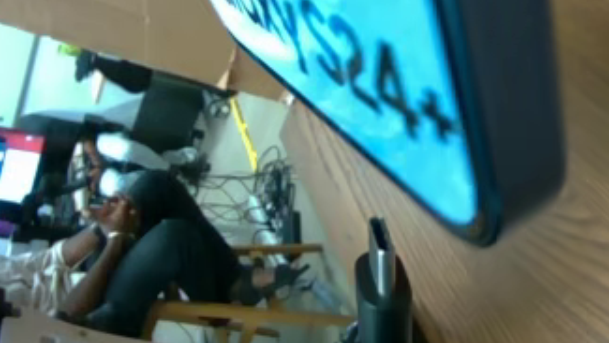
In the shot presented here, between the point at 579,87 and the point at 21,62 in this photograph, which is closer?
the point at 579,87

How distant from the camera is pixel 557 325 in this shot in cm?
43.2

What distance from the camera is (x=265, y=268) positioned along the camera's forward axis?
205.8cm

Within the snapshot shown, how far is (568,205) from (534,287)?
0.231ft

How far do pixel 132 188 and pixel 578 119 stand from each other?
1751 mm

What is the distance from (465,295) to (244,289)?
59.96 inches

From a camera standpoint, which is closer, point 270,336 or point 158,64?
point 158,64

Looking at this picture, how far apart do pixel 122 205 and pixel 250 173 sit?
117.6 cm

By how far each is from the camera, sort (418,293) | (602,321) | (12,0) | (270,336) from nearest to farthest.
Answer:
1. (602,321)
2. (418,293)
3. (12,0)
4. (270,336)

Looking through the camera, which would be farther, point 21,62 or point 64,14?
point 21,62

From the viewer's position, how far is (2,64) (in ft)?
12.105

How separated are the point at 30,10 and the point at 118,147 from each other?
8.303 feet

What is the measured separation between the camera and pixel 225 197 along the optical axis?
317.8 centimetres

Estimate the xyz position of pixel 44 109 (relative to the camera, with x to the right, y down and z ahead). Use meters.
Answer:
(-1.443, -0.353, 3.683)

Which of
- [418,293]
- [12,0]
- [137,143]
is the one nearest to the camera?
[418,293]

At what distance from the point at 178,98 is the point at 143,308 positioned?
200.1 cm

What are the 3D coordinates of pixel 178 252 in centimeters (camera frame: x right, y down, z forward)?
(-34.3, 22.6, 179.8)

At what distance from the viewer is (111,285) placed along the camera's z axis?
1.779m

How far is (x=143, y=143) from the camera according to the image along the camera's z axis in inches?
138.38

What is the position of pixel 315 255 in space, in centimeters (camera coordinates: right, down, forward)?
(5.0, 30.8, 226.4)

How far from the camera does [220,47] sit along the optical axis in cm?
85.6

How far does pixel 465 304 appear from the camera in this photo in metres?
0.524

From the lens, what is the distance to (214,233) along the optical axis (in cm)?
195.1
